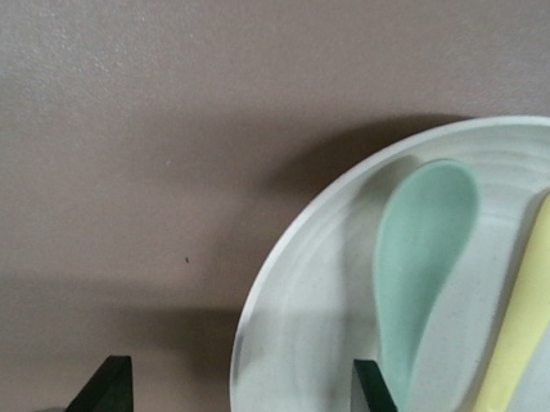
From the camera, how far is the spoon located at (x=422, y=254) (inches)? 7.6
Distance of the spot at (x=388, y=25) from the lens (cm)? 18.1
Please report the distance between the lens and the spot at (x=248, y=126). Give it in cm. 18.4
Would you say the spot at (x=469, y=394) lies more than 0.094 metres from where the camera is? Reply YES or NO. YES
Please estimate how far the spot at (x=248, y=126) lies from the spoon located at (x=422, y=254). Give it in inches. 3.3
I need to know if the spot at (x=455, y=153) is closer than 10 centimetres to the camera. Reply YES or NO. NO
